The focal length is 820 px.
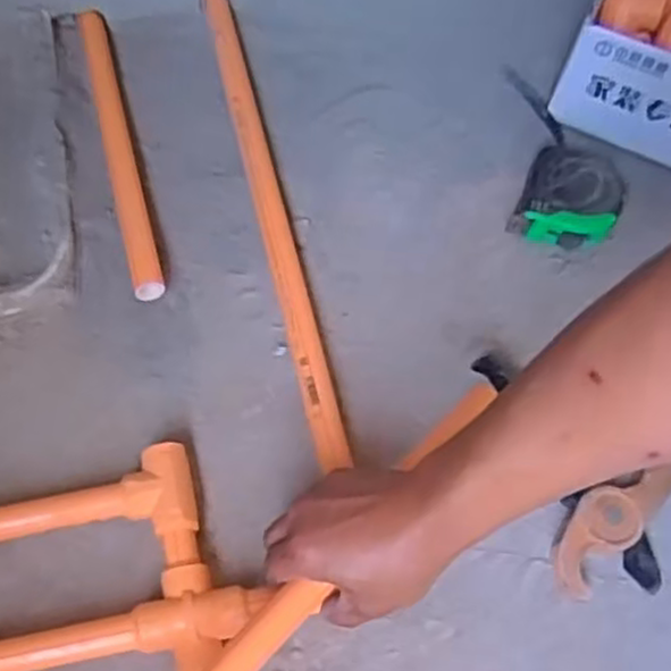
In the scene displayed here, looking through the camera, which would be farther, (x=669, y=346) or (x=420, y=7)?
(x=420, y=7)

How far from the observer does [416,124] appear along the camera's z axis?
31.29 inches

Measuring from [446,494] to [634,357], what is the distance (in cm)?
12.9

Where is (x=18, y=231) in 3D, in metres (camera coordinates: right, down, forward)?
(-0.279, -0.091, 0.699)

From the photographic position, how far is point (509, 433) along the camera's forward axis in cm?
44.0

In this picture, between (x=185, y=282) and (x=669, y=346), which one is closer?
(x=669, y=346)

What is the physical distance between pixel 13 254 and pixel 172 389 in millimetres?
189

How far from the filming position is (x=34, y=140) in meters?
0.735

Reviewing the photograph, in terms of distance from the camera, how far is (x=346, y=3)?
84.6 cm

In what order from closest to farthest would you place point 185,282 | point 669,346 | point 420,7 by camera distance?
point 669,346, point 185,282, point 420,7

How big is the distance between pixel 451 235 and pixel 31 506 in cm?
42.0

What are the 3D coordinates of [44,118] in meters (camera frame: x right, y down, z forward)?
(-0.269, -0.197, 0.746)

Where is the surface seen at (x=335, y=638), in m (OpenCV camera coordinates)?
(-0.001, 0.218, 0.569)

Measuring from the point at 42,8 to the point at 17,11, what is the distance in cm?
2.5

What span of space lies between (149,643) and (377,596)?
6.47 inches

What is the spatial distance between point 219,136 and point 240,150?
38mm

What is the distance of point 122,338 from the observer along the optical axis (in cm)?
66.6

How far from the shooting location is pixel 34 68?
0.772 metres

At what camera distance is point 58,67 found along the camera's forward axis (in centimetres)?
77.0

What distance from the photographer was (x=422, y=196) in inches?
29.71

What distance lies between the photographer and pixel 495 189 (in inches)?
30.07

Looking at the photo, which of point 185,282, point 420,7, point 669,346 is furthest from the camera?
point 420,7
